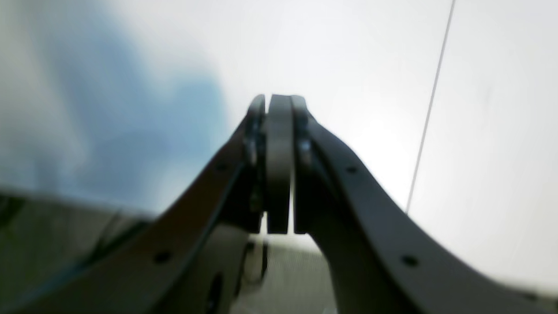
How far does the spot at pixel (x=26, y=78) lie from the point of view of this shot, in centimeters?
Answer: The camera is 19.9 cm from the spot at pixel (x=26, y=78).
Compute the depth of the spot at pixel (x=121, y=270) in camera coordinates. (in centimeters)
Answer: It's about 5.4 cm away.
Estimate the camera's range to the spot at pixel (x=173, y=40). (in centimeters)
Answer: Its depth is about 19.8 cm.
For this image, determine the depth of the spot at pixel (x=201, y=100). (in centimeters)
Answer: I'd say 20.3 cm.
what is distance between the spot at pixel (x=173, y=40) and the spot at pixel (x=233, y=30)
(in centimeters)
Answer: I'd say 3.8 cm.
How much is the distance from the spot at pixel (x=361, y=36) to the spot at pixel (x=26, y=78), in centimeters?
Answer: I'd say 21.4 cm.
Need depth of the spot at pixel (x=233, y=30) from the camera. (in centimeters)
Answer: Around 19.8 cm.
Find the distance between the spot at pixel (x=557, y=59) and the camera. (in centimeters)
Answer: It's about 20.4 cm away.
